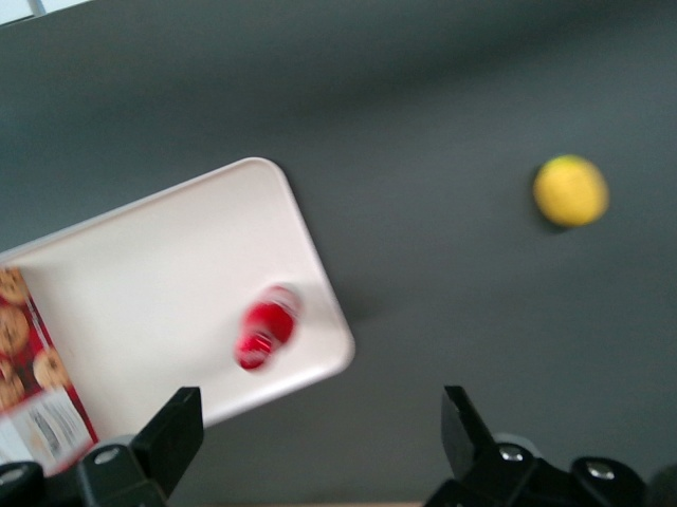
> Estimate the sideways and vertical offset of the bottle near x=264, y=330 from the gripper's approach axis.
Left: 2.5 in / down: 1.7 in.
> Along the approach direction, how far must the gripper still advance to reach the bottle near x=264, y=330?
8.3 in.
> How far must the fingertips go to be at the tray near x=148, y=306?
15.2 in.
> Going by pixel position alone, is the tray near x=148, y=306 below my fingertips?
No.
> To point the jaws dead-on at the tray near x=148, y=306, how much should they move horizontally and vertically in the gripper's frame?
Left: 8.6 in / down: 1.9 in.
